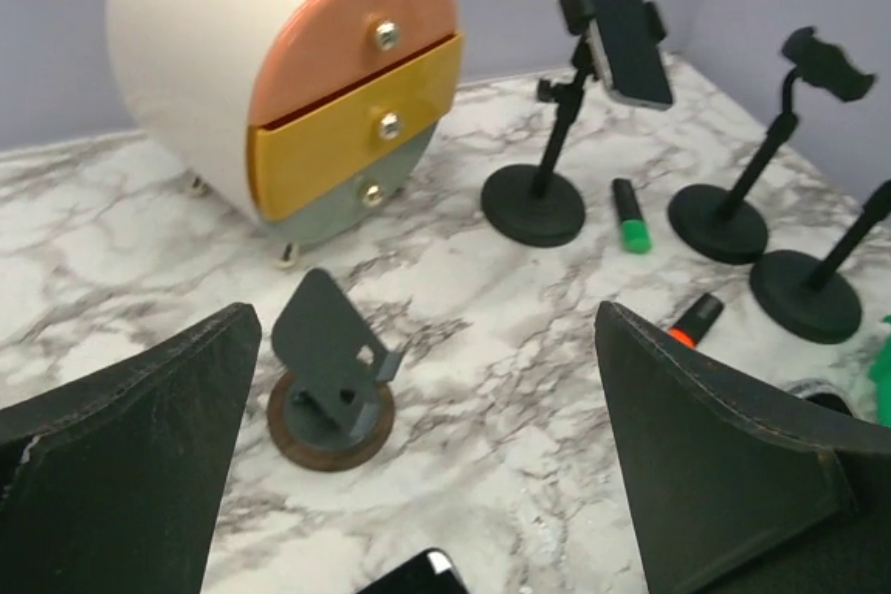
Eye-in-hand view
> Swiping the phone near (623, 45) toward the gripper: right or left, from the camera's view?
left
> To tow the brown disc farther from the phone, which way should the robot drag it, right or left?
left
